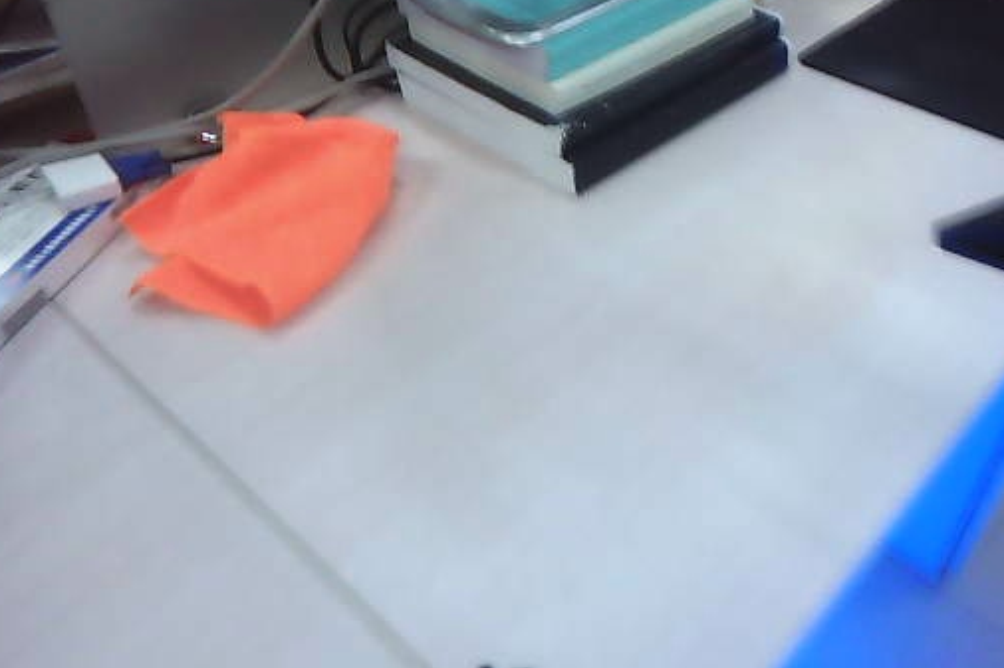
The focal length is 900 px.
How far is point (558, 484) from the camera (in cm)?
49.1
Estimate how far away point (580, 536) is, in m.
0.467
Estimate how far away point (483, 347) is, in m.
0.568
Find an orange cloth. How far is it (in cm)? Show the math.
Pixel: (254, 228)
Opposite edges: (168, 184), (363, 238)
Size in pixels = sqrt((363 - 168)^2 + (238 - 184)^2) = 202 px
Actual size: about 14.7 cm
Depth = focal length * actual size / size in pixels = 900 * 14.7 / 202 = 65.5 cm
